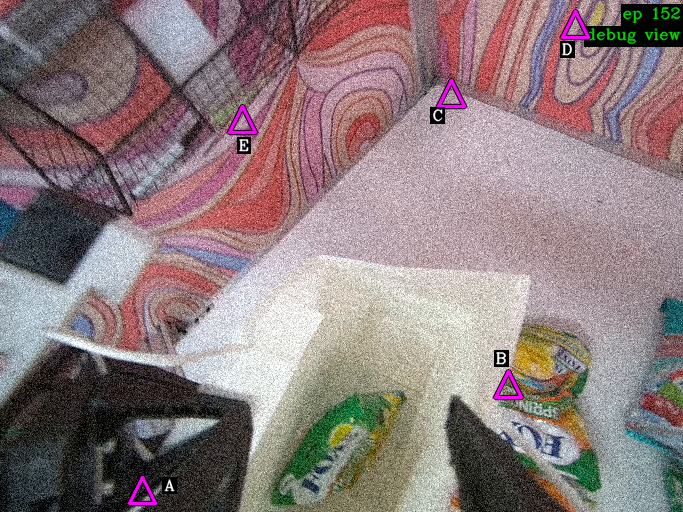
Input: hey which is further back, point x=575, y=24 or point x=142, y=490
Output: point x=575, y=24
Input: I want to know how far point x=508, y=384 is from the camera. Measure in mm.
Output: 301
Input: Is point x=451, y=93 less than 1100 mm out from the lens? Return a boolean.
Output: true
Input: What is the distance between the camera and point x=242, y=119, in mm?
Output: 453
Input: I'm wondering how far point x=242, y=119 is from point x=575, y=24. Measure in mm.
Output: 487
